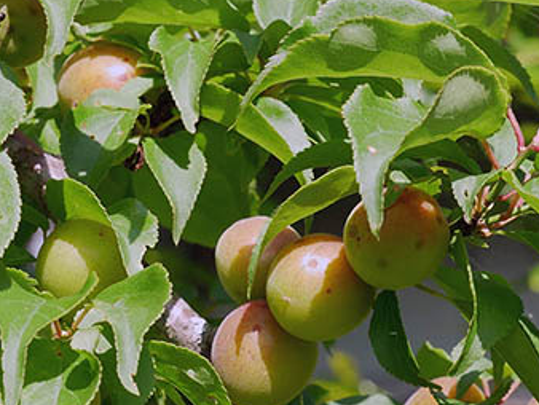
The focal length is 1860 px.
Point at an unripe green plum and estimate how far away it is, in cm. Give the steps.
Position in the image: (399, 241)
Edge pixels: (353, 265), (445, 217)
Size in the image = √((445 − 353)² + (265 − 217)²) = 104 px
Actual size ≈ 3.1 cm
Depth = focal length × actual size / size in the image = 1860 × 3.1 / 104 = 55.4 cm
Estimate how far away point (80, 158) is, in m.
0.59
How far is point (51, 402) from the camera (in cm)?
51.8
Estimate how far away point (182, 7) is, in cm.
60.5
